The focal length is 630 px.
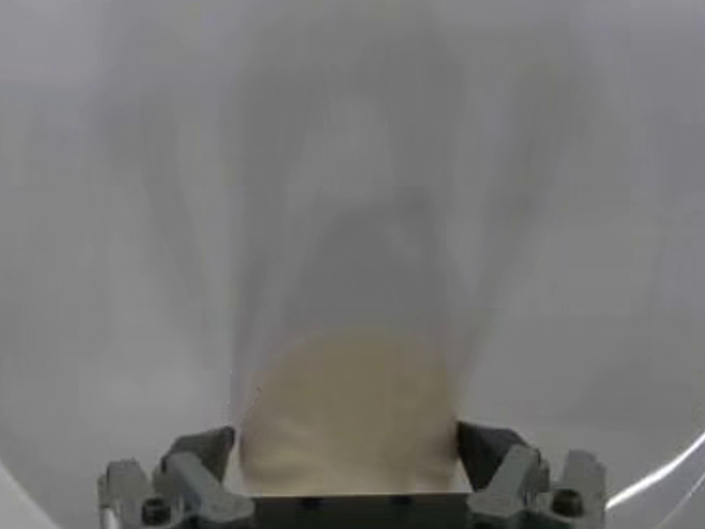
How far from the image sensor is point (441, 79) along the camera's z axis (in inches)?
9.47

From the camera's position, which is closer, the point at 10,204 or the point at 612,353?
the point at 10,204

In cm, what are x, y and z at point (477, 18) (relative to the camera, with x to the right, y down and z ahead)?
(4.6, -9.0, 24.0)

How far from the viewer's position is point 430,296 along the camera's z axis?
244 mm

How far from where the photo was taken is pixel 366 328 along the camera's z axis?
0.791ft

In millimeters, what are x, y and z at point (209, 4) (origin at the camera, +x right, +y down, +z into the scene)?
(-51, -92, 228)

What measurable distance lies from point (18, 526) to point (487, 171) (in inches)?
8.87

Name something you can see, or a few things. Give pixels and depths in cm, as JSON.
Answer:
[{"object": "plate", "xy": [363, 152], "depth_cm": 23.9}]

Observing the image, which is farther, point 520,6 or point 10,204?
point 520,6

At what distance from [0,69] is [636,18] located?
0.742 ft

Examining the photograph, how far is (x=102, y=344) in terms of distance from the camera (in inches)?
9.01

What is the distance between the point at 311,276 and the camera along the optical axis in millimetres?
239

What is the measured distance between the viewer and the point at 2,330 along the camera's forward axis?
8.61 inches

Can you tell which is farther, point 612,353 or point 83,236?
point 612,353

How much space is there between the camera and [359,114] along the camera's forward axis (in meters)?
0.238

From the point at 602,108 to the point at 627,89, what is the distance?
11 mm

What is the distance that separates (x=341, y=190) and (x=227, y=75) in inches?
2.31

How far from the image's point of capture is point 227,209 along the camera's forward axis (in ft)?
0.768
